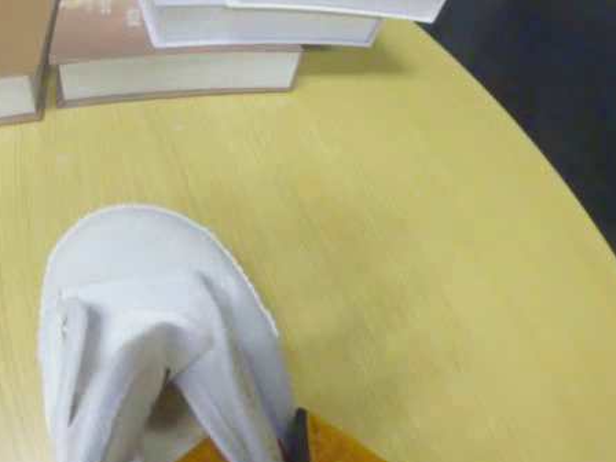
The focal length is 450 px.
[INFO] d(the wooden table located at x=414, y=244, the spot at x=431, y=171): 7.8 cm
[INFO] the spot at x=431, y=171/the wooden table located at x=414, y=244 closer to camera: The wooden table located at x=414, y=244
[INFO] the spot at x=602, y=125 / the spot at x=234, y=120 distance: 64.8 cm
